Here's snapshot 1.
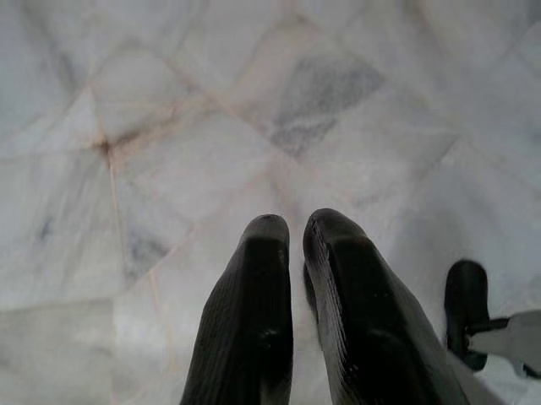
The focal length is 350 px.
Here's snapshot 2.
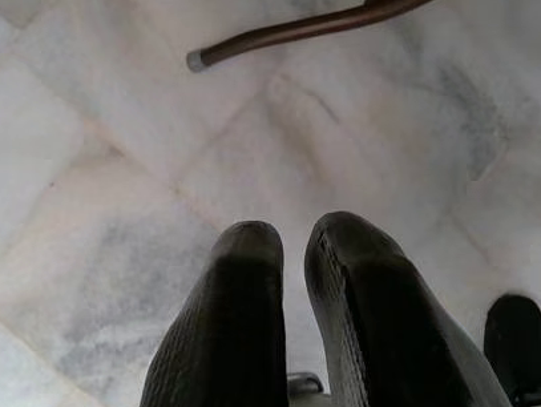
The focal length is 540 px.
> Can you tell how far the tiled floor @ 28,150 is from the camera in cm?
67.7 centimetres
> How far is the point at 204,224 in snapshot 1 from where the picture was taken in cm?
70.0 centimetres
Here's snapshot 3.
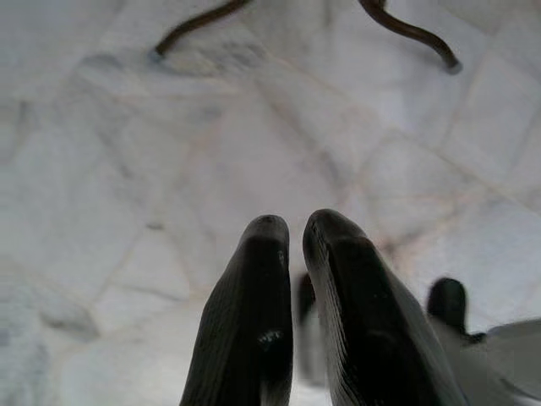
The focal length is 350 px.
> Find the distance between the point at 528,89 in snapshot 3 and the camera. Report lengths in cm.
78.2 centimetres
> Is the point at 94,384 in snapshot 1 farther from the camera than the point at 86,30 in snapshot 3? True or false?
false
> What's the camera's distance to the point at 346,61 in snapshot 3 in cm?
78.1 centimetres
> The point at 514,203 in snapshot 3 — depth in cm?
69.7 centimetres
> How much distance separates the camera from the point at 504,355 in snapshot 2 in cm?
65.3 centimetres
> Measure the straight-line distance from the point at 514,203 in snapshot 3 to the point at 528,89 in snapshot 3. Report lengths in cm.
28.8 centimetres
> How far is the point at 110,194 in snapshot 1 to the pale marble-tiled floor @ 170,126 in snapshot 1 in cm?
19.0 centimetres
